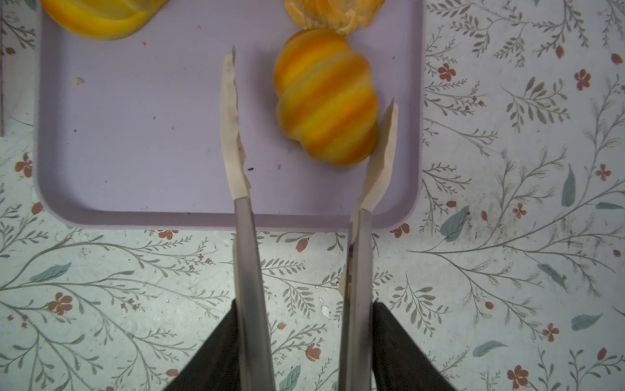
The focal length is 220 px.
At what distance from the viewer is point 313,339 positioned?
173 millimetres

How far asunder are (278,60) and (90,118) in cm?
14.3

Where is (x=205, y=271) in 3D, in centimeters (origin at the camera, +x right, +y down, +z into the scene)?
(-8.0, 5.8, 16.7)

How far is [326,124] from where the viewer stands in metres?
0.13

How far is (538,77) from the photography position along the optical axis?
0.626ft

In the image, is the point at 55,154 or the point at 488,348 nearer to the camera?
the point at 55,154

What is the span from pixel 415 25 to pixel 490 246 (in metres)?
0.18

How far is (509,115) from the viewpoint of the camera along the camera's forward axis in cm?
18.8

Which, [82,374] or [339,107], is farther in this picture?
[82,374]

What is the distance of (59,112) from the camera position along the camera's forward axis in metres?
0.15

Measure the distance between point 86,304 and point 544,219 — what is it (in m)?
0.37

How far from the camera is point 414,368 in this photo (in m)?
0.06

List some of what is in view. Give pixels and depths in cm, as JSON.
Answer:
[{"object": "tray", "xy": [135, 135], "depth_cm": 16.0}]

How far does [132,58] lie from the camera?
0.16 metres

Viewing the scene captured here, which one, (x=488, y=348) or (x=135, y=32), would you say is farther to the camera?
(x=488, y=348)

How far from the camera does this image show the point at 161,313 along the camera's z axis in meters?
0.16

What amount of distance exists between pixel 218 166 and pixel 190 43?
0.290 ft

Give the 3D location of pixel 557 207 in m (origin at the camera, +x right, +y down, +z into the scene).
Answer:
(0.217, 0.014, 0.191)
